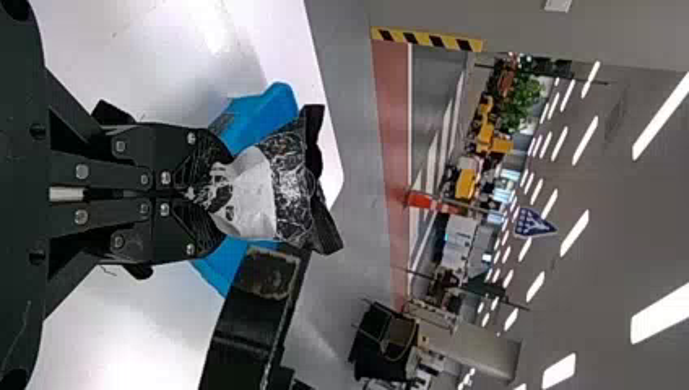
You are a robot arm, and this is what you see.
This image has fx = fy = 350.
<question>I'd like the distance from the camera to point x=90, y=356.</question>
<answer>Approximately 37.0 cm.</answer>
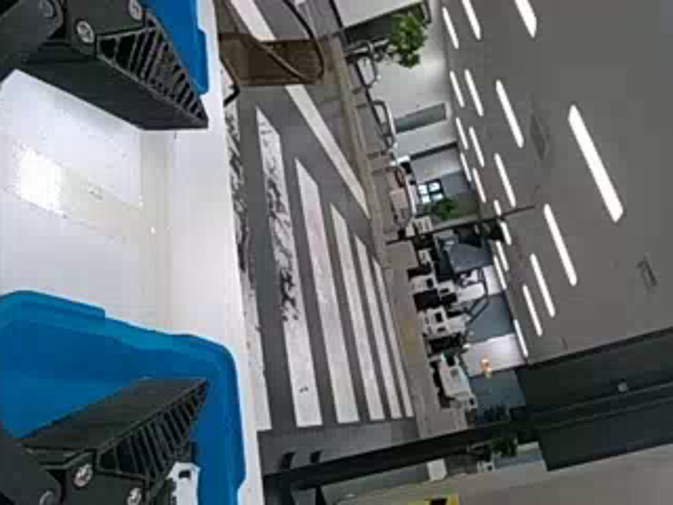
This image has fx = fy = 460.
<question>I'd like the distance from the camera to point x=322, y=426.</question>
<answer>Approximately 291.5 cm.</answer>
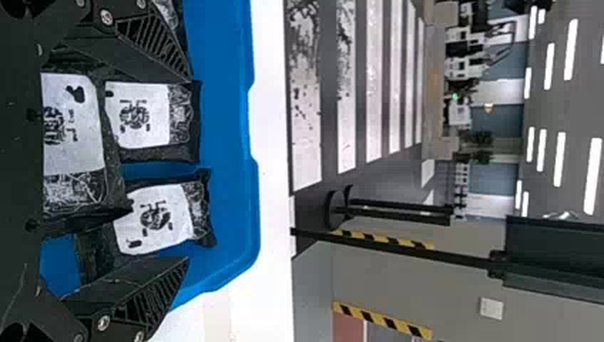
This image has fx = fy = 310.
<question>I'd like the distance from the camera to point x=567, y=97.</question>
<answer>Approximately 624.9 cm.</answer>
